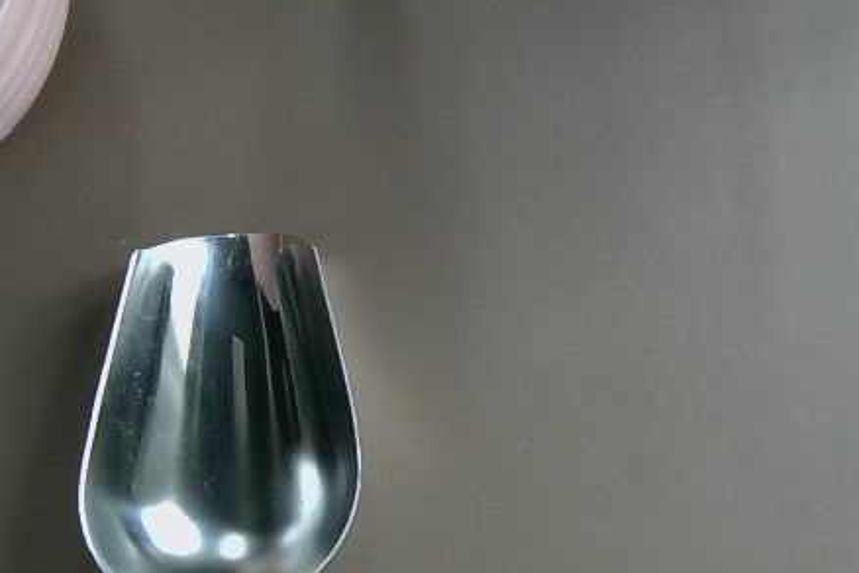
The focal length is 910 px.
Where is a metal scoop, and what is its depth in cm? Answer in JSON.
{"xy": [222, 430], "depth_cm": 34.0}
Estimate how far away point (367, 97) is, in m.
0.37
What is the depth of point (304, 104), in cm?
36.6
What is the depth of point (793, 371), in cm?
36.0
